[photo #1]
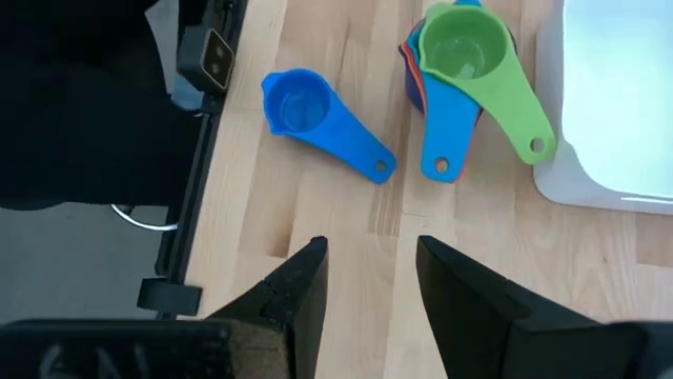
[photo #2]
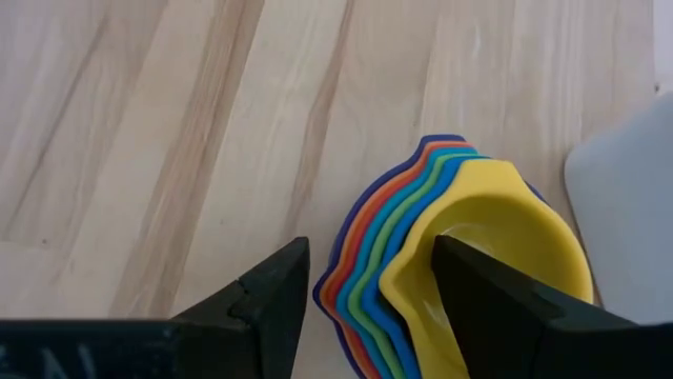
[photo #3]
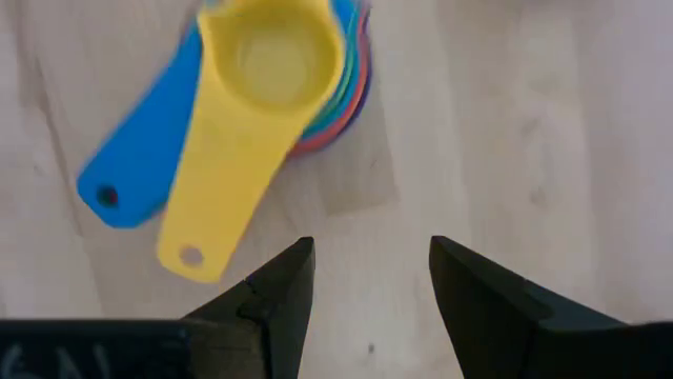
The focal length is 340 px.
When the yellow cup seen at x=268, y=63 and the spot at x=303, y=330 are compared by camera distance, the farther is the yellow cup seen at x=268, y=63.
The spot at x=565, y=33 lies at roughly 24.1 cm from the camera.
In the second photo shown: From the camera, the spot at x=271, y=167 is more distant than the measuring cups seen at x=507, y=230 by 2.7 cm.
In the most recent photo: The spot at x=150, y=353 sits 3.5 cm from the camera.
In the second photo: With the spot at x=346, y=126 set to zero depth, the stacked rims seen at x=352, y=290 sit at -4.1 cm.
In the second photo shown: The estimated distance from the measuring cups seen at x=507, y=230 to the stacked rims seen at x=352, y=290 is 5.4 cm.
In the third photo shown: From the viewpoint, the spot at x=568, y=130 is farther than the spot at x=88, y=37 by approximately 5.8 cm.
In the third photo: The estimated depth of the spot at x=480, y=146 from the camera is 23.4 cm.
